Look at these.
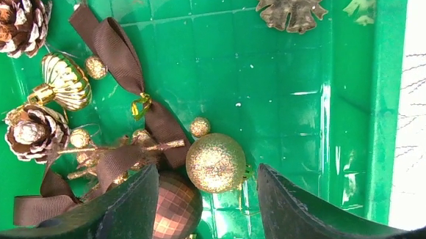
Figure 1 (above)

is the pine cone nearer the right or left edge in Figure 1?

Left.

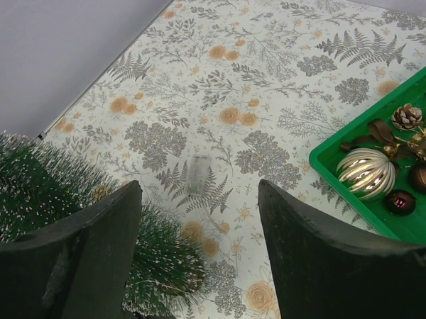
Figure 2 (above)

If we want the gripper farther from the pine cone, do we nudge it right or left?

Left.

